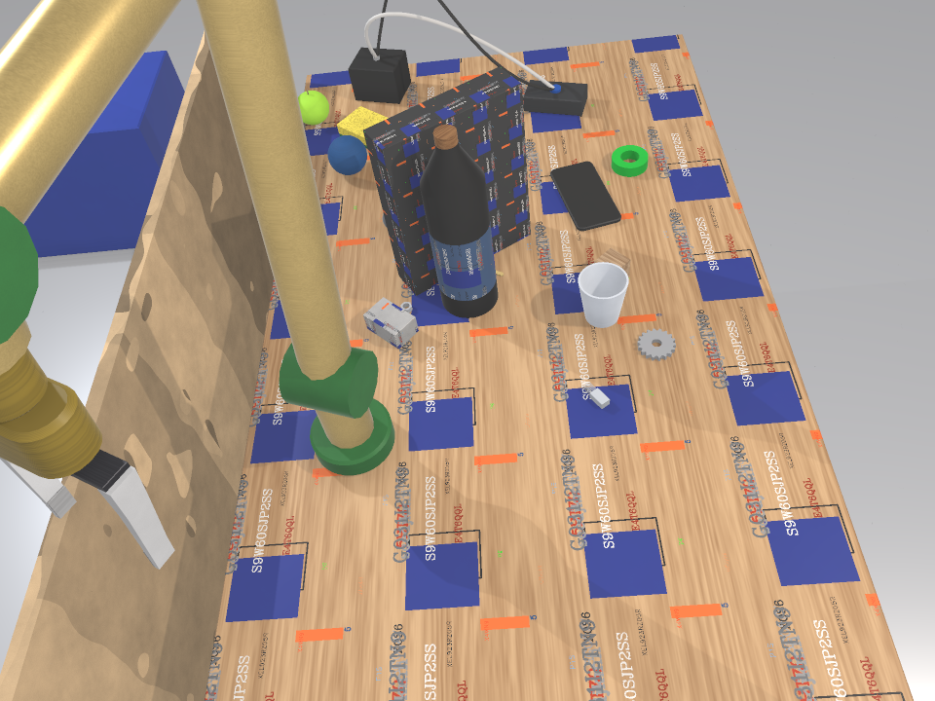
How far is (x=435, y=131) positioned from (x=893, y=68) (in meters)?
2.090

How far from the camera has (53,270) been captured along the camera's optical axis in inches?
92.07

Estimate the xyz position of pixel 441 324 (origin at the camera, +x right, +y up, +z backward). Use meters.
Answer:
(-0.039, 0.039, -1.237)

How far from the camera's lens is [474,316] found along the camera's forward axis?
1238mm

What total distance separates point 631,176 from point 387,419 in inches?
24.65

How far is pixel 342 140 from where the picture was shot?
56.24 inches

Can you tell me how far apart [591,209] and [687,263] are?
7.32 inches

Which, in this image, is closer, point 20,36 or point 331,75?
point 20,36

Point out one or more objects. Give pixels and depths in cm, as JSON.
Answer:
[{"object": "cup", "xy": [602, 285], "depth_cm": 120.4}, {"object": "ball", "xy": [347, 155], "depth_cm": 142.4}]

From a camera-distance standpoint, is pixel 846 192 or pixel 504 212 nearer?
pixel 504 212

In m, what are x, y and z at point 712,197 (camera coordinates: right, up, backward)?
(0.404, 0.253, -1.346)

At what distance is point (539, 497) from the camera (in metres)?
1.043

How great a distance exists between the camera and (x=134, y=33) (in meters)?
0.540

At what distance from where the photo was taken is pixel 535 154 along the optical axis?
1460mm

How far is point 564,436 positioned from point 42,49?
773mm

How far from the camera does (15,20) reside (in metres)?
3.276

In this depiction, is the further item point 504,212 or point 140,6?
point 504,212

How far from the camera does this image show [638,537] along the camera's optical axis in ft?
3.264
